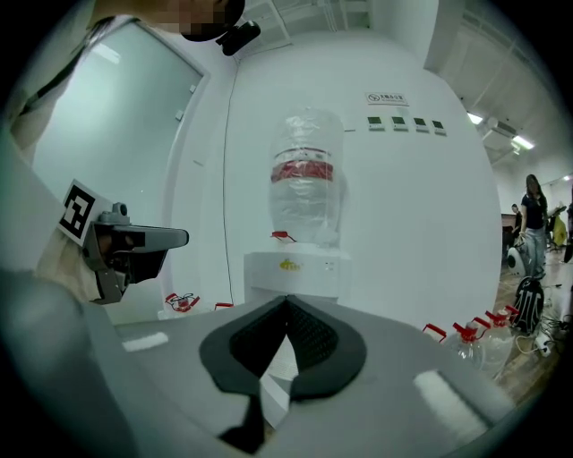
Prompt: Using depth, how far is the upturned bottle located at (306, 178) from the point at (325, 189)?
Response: Just about 6.5 cm.

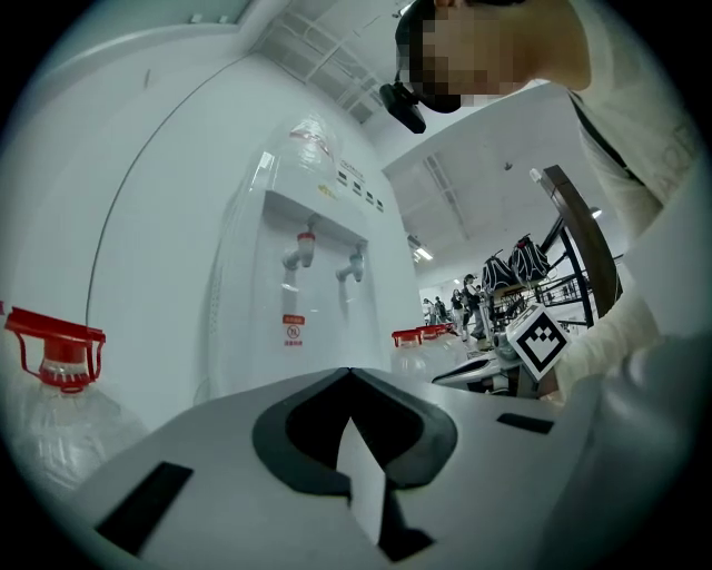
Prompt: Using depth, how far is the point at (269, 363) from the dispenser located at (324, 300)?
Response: Just about 13.3 cm.

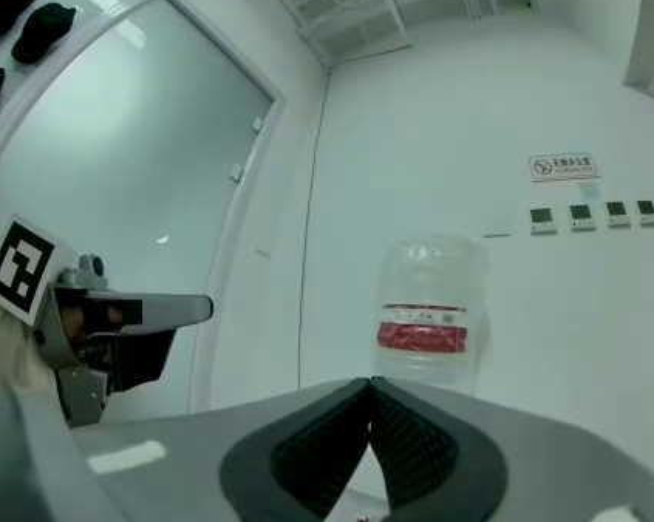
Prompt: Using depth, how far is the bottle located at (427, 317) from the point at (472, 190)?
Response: Just about 56.4 cm.

